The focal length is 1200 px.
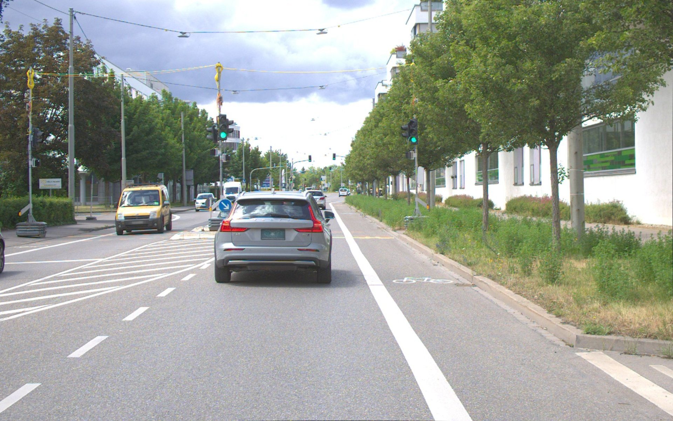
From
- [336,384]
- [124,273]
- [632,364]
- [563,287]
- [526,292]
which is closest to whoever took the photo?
[336,384]

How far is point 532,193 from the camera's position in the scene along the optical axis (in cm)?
6153

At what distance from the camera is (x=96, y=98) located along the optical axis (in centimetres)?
6276

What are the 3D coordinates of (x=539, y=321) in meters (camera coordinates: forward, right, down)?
(14.01, 2.39, 1.33)

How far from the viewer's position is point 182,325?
1325cm

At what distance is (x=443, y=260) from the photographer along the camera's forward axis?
25.4m

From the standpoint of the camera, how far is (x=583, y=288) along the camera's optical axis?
15.7 meters

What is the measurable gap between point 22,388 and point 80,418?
4.85 feet

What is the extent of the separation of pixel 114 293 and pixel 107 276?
10.7 ft

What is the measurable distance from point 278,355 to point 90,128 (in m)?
54.8

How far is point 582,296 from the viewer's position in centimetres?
1374

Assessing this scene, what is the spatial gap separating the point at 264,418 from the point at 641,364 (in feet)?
13.1

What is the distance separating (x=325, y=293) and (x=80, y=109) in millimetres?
47448

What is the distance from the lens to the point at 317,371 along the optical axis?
10.1m

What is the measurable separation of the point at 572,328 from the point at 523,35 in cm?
982

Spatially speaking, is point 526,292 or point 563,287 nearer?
point 563,287

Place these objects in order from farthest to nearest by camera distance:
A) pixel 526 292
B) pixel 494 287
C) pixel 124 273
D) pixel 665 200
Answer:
1. pixel 665 200
2. pixel 124 273
3. pixel 494 287
4. pixel 526 292

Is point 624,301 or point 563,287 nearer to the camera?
point 624,301

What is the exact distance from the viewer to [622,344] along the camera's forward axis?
36.9ft

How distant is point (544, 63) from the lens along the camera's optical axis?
20503mm

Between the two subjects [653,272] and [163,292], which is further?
[163,292]

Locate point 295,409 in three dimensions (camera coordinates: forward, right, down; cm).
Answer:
(843, -27, 142)

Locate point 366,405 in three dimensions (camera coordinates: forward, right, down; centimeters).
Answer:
(859, 23, 142)
